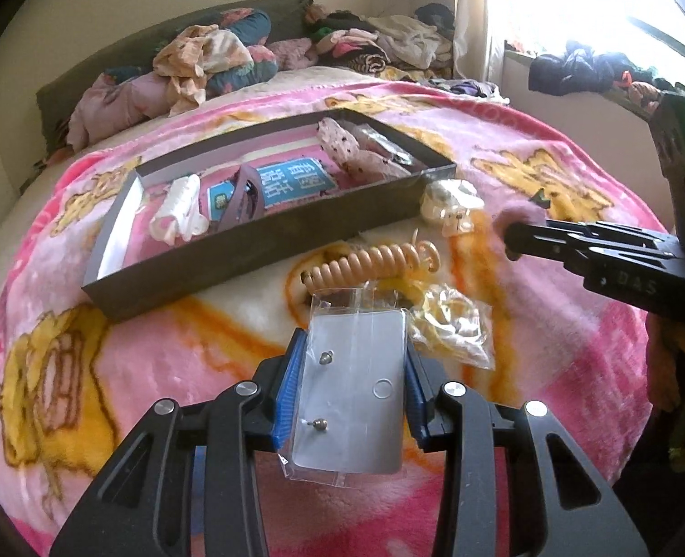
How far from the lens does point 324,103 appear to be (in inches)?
19.44

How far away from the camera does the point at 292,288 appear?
168 mm

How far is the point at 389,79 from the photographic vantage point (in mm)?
1311

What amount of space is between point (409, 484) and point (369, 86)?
80.1 centimetres

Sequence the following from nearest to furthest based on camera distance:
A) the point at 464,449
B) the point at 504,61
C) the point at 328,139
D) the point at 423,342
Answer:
the point at 464,449, the point at 423,342, the point at 328,139, the point at 504,61

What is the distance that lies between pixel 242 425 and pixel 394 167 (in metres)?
0.21

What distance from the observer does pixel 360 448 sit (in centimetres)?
8.2

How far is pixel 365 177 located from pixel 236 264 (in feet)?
0.43

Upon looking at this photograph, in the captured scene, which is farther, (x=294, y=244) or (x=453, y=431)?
(x=294, y=244)

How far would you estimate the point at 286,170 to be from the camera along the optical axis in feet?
0.90

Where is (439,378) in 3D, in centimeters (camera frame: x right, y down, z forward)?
(3.2, 3.3, 8.4)

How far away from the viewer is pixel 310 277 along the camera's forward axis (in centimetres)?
15.3

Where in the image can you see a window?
(589, 21)

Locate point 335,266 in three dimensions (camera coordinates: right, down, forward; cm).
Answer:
(-0.4, -0.7, 15.3)

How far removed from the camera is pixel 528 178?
26.1cm

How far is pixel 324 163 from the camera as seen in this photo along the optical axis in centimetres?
28.6

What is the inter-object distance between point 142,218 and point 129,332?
0.521 feet

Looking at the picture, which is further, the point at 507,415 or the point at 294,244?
the point at 294,244
